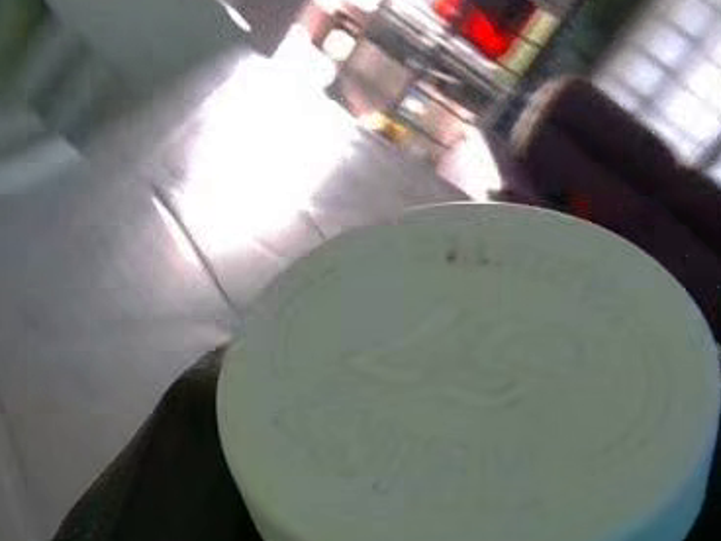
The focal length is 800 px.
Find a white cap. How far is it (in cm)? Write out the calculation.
Pixel: (471, 396)
Edge pixels: (264, 536), (712, 344)
Span in the image = √((712 - 264)² + (536 - 344)²) = 487 px
True span ≈ 4.0 cm
Distance = focal length · true span / span in the image = 800 · 4.0 / 487 = 6.6 cm
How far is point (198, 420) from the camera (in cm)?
6.7
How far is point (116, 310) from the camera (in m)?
0.275
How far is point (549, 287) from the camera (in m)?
0.071
